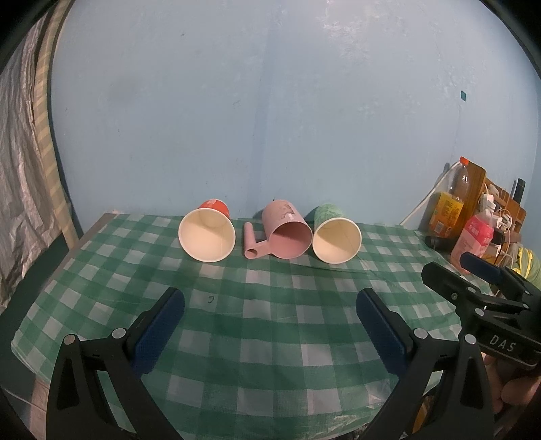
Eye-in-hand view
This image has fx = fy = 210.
<question>Tell me how far into the scene the surface at (152, 93) sits, measured from the camera. Give it in millimetres. No need to be exact. Say it as you would aloud.</question>
<answer>two hundred eighty-nine millimetres</answer>
<question>Tell me how far into the scene the surface at (412, 356) sits, measured from the camera. Give it in millimetres. No need to be exact. Say it as you would aloud.</question>
<answer>fifty-one millimetres</answer>
<question>Tell me how far into the scene the surface at (195, 243) sits, measured from the camera. Give it in millimetres. No need to be exact. Say it as you would aloud.</question>
<answer>three hundred twenty-two millimetres</answer>
<question>Tell me how far into the scene the surface at (115, 213) sits, measured from the camera. Give it in millimetres. No need to be exact. Say it as you would aloud.</question>
<answer>three hundred eighty-nine millimetres</answer>
<question>Tell me how far into the scene the surface at (429, 162) sits, measured from the camera. Give it in millimetres. No need to be exact. Say it as you would aloud.</question>
<answer>four hundred seventeen millimetres</answer>
<question>Tell me how far into the scene the surface at (123, 307) sits, measured from the camera. Give it in millimetres. No need to be exact. Say it as you would aloud.</question>
<answer>two hundred eight millimetres</answer>
<question>distance from camera to the surface at (379, 153) in millimetres? No need to be exact. Say it as you would aloud.</question>
<answer>four hundred two millimetres</answer>
<question>Not the pixel distance, the real one: how far is the surface at (115, 213) from the surface at (429, 162) in millimetres? No need to be exact. Say it as you would aloud.</question>
<answer>eight hundred five millimetres</answer>
